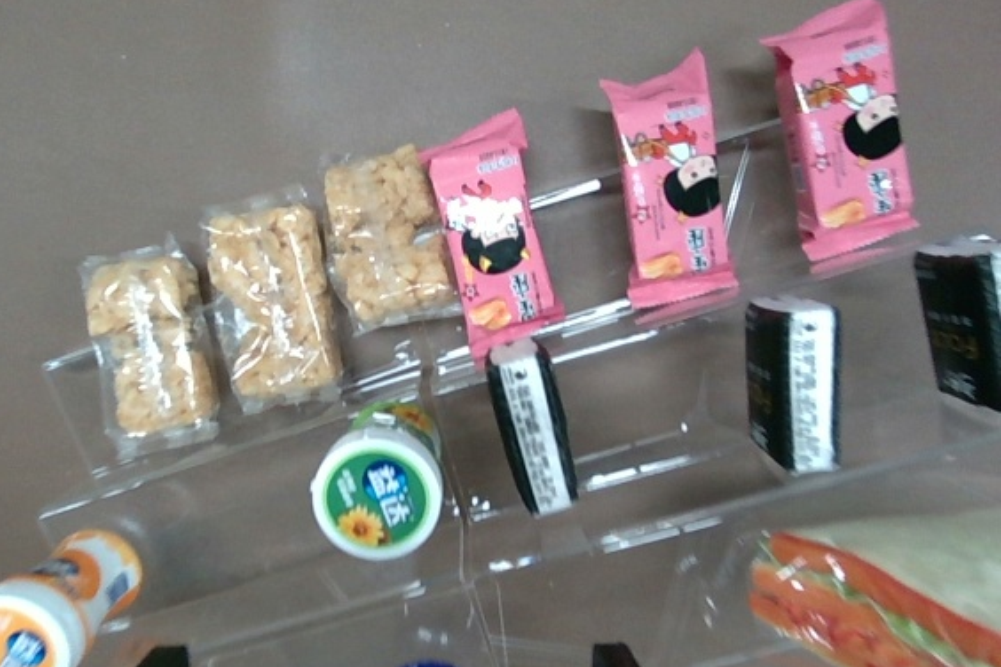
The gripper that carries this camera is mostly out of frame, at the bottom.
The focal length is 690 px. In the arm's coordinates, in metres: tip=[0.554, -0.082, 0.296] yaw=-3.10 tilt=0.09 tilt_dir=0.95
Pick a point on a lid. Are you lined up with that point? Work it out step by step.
Lid: pixel (375, 486)
Where the gripper would land: (436, 478)
Error right in the image ≈ -0.026 m
Error up in the image ≈ -0.003 m
Image right, in the arm's axes = (cos(yaw), sin(yaw)) = (cos(-3.10), sin(-3.10)) = (-0.999, -0.042)
Image up, in the arm's axes = (-sin(yaw), cos(yaw)) = (0.042, -0.999)
Move = error right * image right + error up * image up = -0.026 * (-0.999, -0.042) + (-0.003) * (0.042, -0.999) = (0.026, 0.004) m
New position = tip + move = (0.554, -0.082) + (0.026, 0.004) = (0.580, -0.078) m
Length of the move = sqrt(0.026^2 + 0.004^2) = 0.026 m
Lined up (within 0.02 m)? 0.026 >= 0.02, so no
